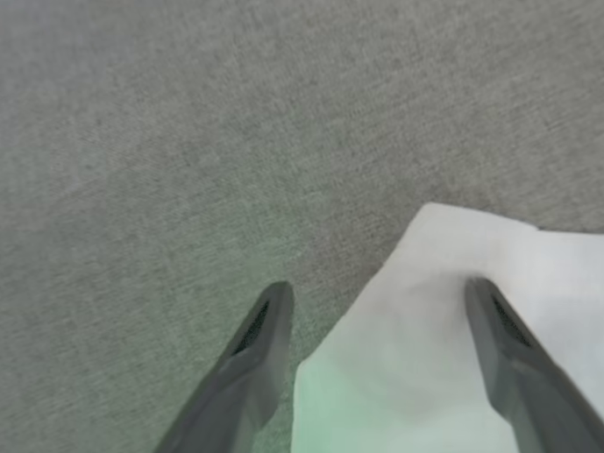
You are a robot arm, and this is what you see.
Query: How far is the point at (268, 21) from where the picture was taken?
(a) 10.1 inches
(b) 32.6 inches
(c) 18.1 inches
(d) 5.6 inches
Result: (d)
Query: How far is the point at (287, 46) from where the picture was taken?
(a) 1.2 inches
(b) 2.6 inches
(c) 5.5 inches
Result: (c)
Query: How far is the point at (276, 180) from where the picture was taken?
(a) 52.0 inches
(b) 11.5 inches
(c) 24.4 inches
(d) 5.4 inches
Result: (d)
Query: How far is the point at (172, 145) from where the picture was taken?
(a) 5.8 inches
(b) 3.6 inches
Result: (a)
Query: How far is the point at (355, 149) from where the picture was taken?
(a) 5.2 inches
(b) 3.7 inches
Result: (a)
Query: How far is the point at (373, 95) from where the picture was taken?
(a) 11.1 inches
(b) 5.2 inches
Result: (b)
